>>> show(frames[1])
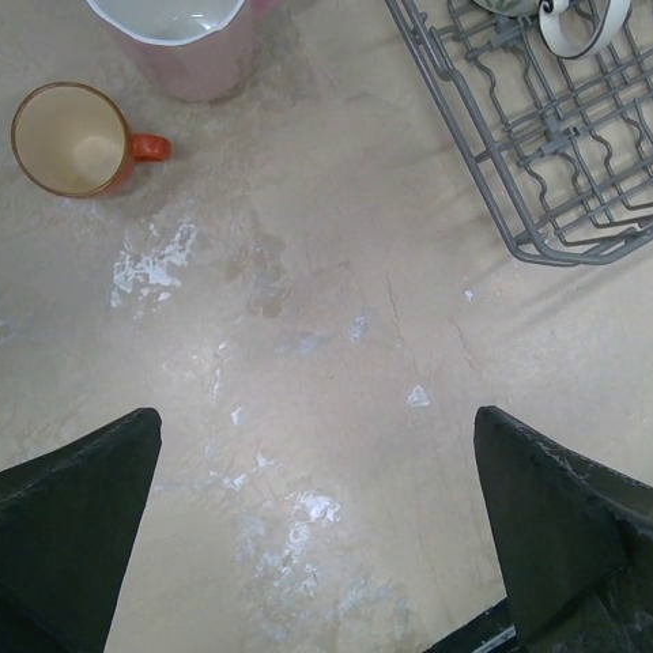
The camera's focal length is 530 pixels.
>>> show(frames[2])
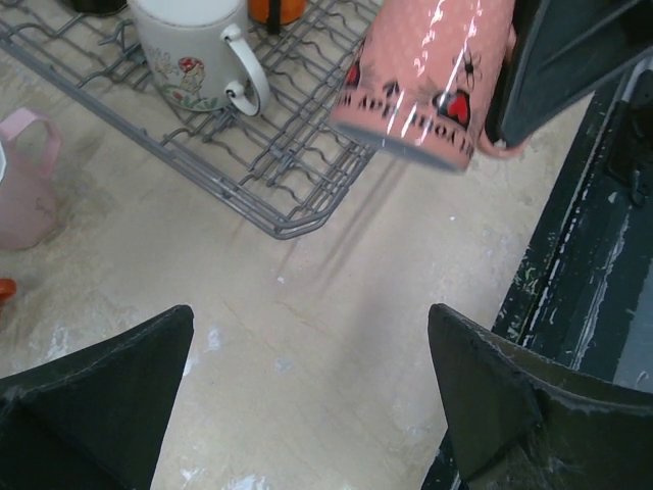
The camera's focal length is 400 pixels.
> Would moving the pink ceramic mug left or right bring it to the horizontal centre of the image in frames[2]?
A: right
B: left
A
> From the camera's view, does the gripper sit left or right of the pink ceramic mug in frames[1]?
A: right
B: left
A
